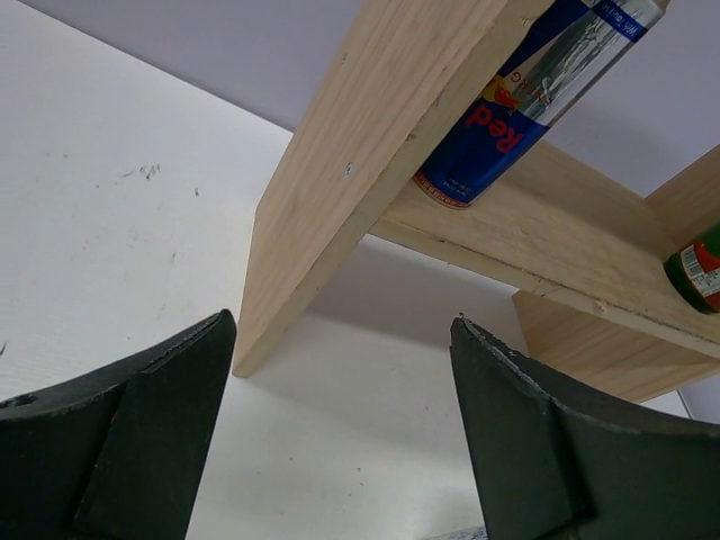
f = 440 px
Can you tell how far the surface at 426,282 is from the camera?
55.6cm

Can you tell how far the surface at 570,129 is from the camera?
57.6cm

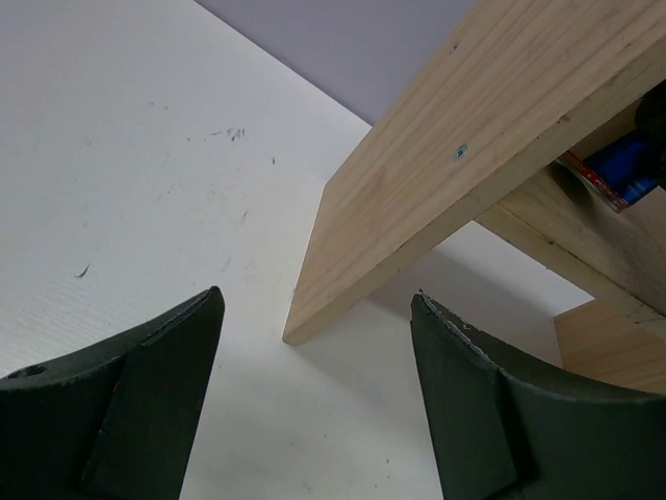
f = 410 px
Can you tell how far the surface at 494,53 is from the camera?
23.3cm

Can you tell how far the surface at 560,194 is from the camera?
24.0cm

